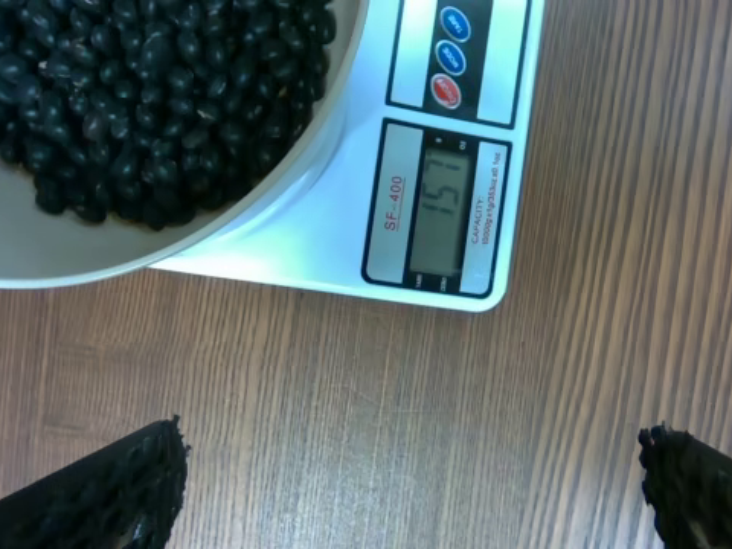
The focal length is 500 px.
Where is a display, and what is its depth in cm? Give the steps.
Location: (444, 189)
Opposite edges: (434, 273), (450, 153)
Size in the image = sqrt((450 - 434)^2 + (273 - 153)^2) = 121 px
Real size: about 5.0 cm
Depth = focal length * real size / size in the image = 500 * 5.0 / 121 = 20.7 cm
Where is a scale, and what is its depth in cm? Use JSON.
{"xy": [397, 234], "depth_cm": 20.2}
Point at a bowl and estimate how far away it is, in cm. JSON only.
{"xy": [9, 246], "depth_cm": 14.9}
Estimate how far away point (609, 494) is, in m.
0.225
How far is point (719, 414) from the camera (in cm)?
22.8
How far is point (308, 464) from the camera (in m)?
0.219
